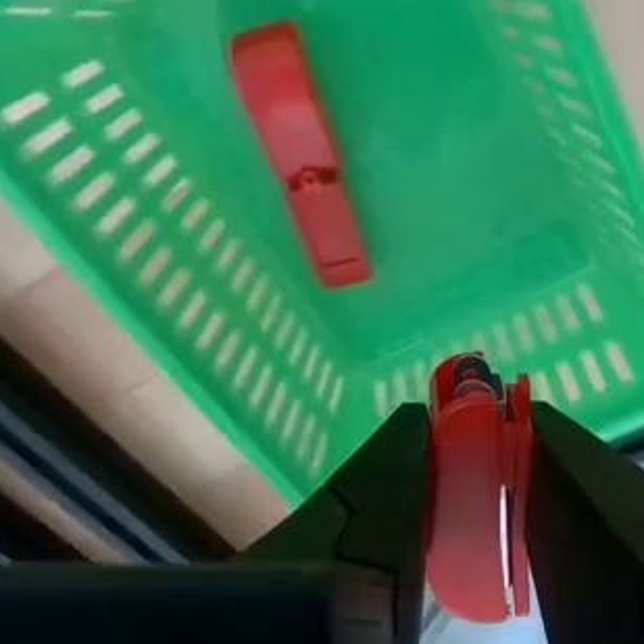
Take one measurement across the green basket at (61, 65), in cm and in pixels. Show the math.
Physical size ~ 12.0 cm
Edge pixels: (82, 280), (608, 75)
Apparent size = sqrt((608 - 82)**2 + (280 - 75)**2) = 565 px
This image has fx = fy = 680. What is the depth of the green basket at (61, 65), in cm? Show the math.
Distance from the camera = focal length * physical size / apparent size = 680 * 12.0 / 565 = 14.4 cm
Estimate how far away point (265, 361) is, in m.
0.20
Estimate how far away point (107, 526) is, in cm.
25.8
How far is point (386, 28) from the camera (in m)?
0.17
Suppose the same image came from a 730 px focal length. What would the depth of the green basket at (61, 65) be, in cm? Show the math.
Distance from the camera = focal length * physical size / apparent size = 730 * 12.0 / 565 = 15.5 cm
